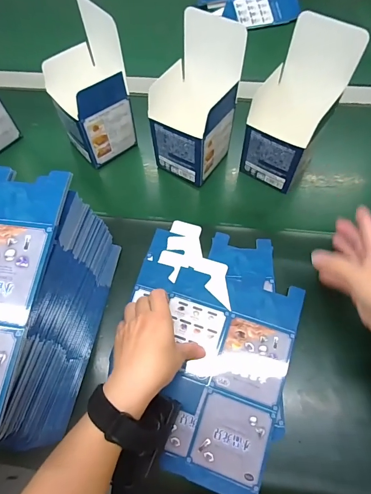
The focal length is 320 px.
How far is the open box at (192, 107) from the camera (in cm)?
43.5
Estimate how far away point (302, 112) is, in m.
0.37
